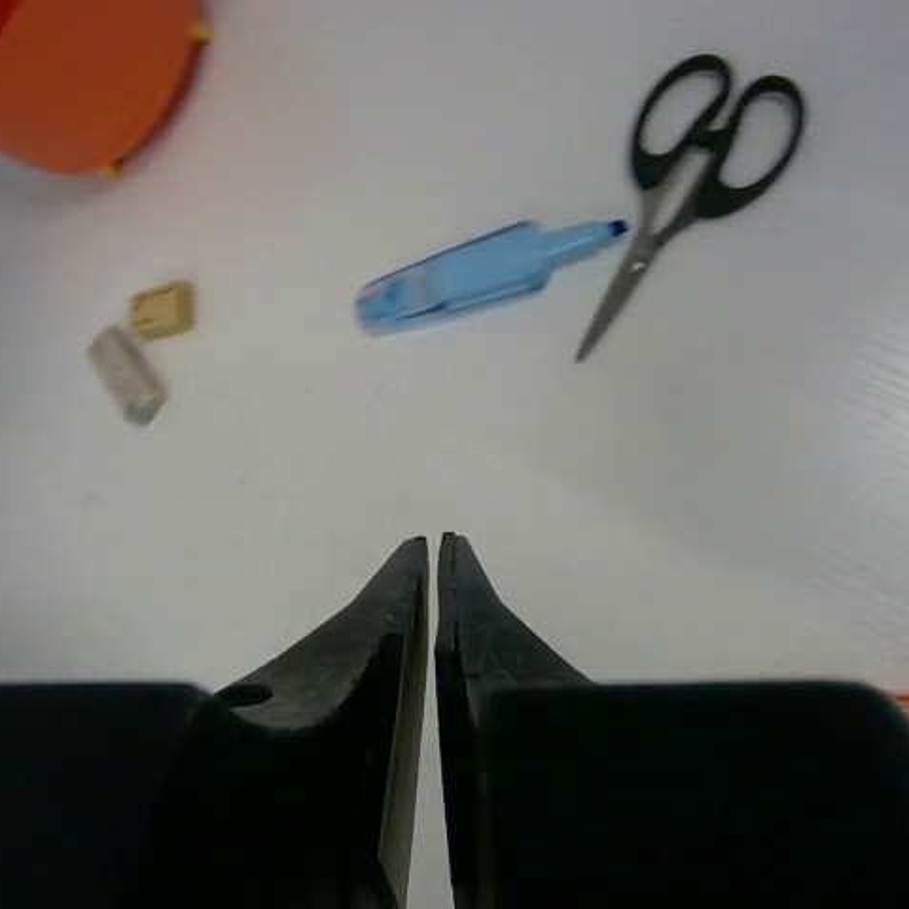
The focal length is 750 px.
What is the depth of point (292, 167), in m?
0.355
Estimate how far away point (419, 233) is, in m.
0.319
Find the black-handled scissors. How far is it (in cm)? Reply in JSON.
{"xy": [711, 199], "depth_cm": 26.4}
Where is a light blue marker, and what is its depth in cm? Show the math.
Location: (508, 264)
Edges: (356, 314), (626, 224)
Apparent span = sqrt((626 - 356)^2 + (314 - 224)^2) = 285 px
Physical span: about 11.6 cm
Depth = focal length * physical span / apparent span = 750 * 11.6 / 285 = 30.5 cm
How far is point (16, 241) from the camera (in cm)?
44.6
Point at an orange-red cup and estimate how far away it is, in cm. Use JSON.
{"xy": [59, 84], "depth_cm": 33.3}
